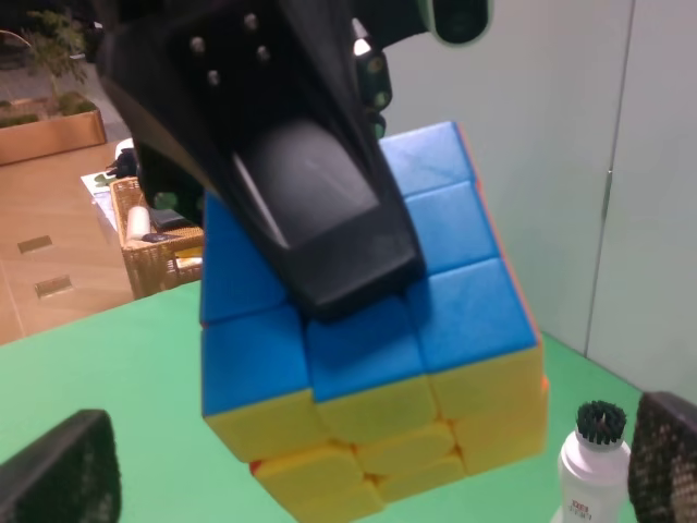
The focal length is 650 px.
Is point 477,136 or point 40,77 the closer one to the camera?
point 477,136

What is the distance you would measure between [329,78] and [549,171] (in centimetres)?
48.6

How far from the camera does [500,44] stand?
596mm

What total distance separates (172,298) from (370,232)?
0.659 m

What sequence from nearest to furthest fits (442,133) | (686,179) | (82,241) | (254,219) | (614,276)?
(254,219), (442,133), (686,179), (614,276), (82,241)

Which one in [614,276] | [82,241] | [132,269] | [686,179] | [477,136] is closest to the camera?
[686,179]

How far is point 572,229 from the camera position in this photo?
1.953 ft

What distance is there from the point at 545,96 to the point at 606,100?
0.201ft

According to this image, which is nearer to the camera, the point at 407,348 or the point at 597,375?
the point at 407,348

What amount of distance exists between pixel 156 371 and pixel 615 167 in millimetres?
458

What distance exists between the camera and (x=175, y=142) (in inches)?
5.67

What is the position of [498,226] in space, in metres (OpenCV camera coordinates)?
(0.157, -0.040, 0.679)

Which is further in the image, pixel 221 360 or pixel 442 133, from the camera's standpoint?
pixel 442 133

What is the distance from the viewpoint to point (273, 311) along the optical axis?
160mm

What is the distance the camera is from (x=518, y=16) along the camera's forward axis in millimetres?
569

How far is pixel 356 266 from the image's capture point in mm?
146

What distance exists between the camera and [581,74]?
0.535 meters

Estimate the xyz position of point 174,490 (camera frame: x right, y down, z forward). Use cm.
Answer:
(-13.2, 17.4, 51.1)

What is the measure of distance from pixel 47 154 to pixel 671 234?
3.583 meters

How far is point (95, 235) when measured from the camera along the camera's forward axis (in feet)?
8.911

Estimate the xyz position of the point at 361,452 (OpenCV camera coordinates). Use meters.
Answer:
(0.004, 0.048, 0.169)

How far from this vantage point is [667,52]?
1.536 ft

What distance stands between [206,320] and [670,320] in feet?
1.586
